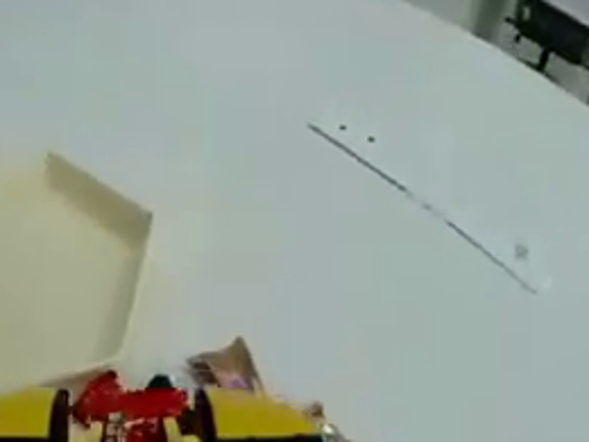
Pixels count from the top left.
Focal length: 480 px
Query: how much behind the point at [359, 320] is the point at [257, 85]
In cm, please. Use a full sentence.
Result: The depth offset of the point at [257, 85] relative to the point at [359, 320] is 20.4 cm.
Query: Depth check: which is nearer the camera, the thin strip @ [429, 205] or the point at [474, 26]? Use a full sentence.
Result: Of the point at [474, 26] and the thin strip @ [429, 205], the one nearer the lens is the thin strip @ [429, 205].
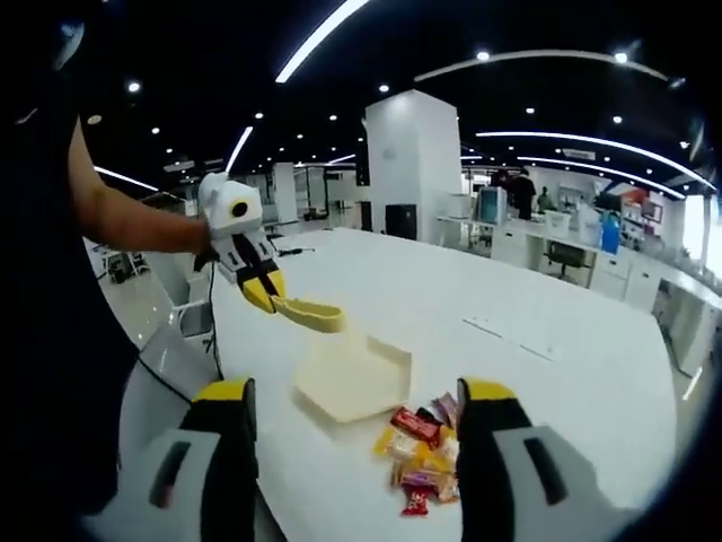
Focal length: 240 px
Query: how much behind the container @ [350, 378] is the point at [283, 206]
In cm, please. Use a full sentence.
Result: The depth offset of the point at [283, 206] relative to the container @ [350, 378] is 556.9 cm.
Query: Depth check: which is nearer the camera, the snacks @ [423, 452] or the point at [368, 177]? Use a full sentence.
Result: Of the point at [368, 177] and the snacks @ [423, 452], the one nearer the lens is the snacks @ [423, 452].
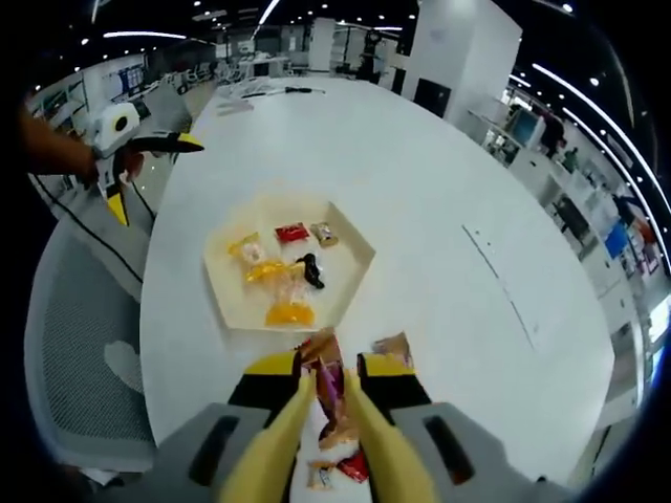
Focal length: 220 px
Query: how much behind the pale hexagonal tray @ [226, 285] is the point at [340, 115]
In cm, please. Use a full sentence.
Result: The depth offset of the point at [340, 115] relative to the pale hexagonal tray @ [226, 285] is 41.7 cm.
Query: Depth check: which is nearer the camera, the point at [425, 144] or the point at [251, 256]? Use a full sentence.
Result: Of the point at [251, 256] and the point at [425, 144], the one nearer the lens is the point at [251, 256].
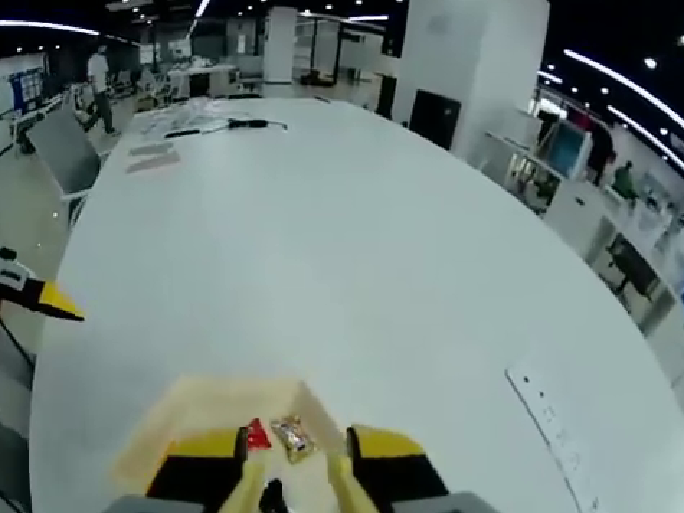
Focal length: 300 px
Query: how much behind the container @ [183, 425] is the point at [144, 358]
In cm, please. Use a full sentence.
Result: The depth offset of the point at [144, 358] relative to the container @ [183, 425] is 5.2 cm.
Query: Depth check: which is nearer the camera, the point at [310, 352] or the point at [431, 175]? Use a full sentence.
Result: Of the point at [431, 175] and the point at [310, 352], the one nearer the lens is the point at [310, 352].
